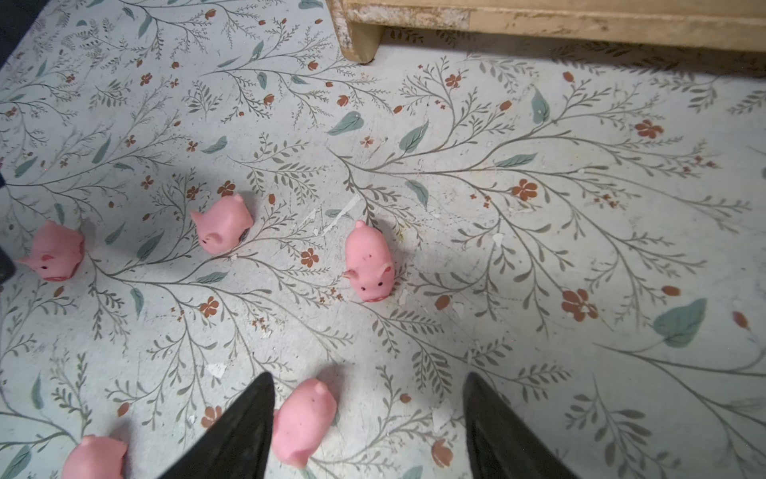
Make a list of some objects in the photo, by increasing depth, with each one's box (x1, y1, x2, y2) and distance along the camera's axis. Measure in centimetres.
pink pig toy: [271, 378, 337, 469], 15.2 cm
pink pig toy: [342, 220, 395, 302], 17.1 cm
pink pig toy: [62, 435, 128, 479], 17.5 cm
pink pig toy: [191, 194, 254, 255], 20.4 cm
pink pig toy: [18, 220, 84, 281], 23.5 cm

